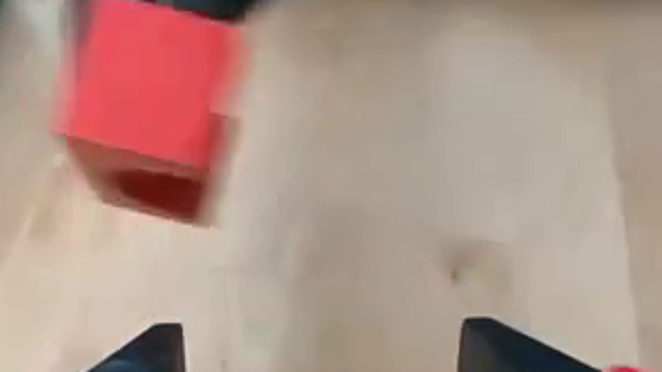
Q: Estimate the camera's range to pixel (529, 114). (Unit: mm)
A: 391
Q: Distance of pixel (331, 201) from the lens? (Unit: mm)
A: 352
Q: Range to pixel (431, 70)? (Unit: mm)
A: 417
Q: What's the z-distance of pixel (449, 272) from the camera? (Unit: mm)
A: 324
Q: Camera-to-pixel (25, 281) range? (Unit: mm)
A: 320
Q: Estimate how far from the lens pixel (337, 7) is. (Unit: mm)
A: 458
Q: How long would a straight line from pixel (529, 114) to pixel (337, 7) be? (Unit: mm)
A: 140
Q: Pixel (25, 281) to pixel (558, 32), how far? (Unit: mm)
A: 322
